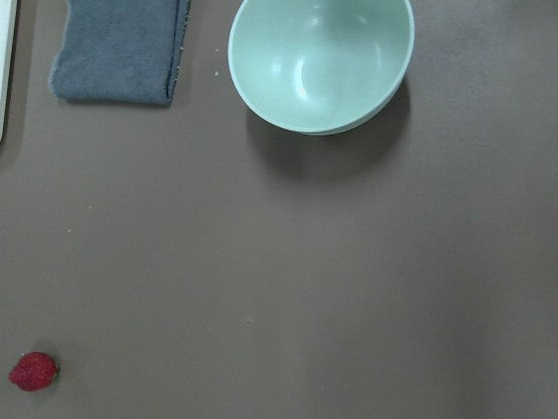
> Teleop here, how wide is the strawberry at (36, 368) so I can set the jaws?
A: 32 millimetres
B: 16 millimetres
A
